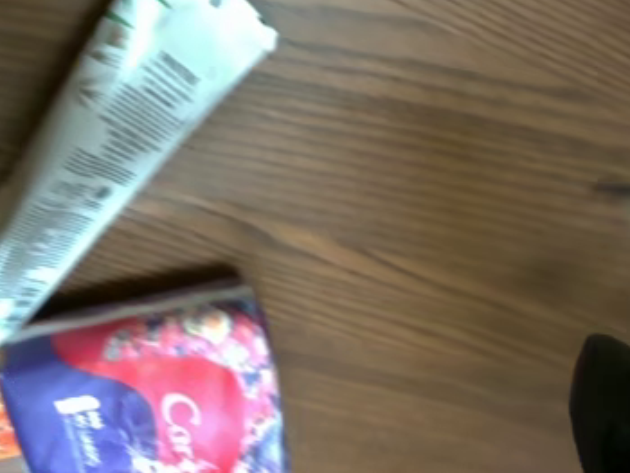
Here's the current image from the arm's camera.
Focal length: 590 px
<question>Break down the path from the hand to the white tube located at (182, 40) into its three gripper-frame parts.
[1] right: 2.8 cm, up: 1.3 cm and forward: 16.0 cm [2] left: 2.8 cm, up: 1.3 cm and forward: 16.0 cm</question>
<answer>2</answer>
